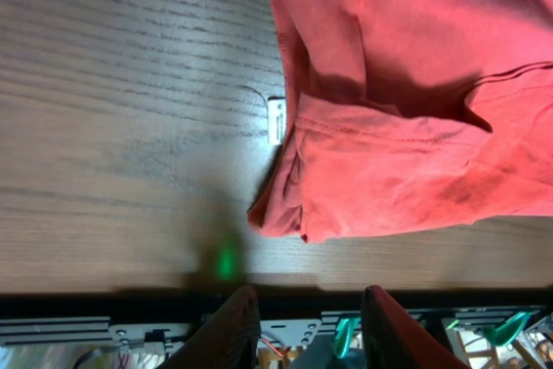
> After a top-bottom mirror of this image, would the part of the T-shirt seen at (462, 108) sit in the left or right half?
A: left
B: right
B
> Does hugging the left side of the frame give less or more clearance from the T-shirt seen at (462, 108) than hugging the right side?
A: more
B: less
A
